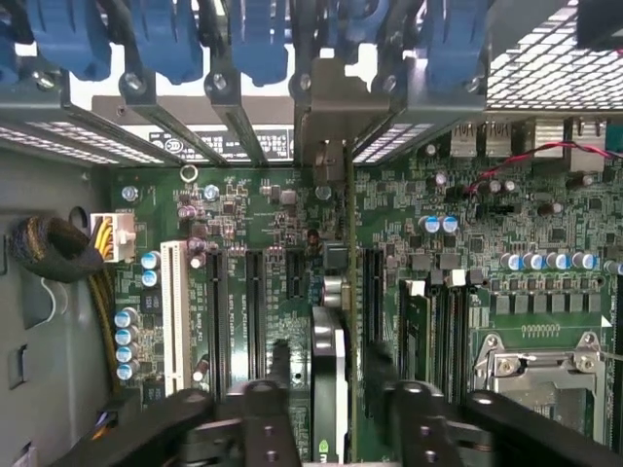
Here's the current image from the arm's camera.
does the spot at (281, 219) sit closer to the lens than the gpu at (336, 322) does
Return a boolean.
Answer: False
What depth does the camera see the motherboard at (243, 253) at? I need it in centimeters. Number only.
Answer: 20.2
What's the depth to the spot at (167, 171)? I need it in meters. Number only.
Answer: 0.198
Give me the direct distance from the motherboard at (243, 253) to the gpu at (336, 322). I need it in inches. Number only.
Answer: 3.0
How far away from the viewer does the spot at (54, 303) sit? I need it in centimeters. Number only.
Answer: 15.1
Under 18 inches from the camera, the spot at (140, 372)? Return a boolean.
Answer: True
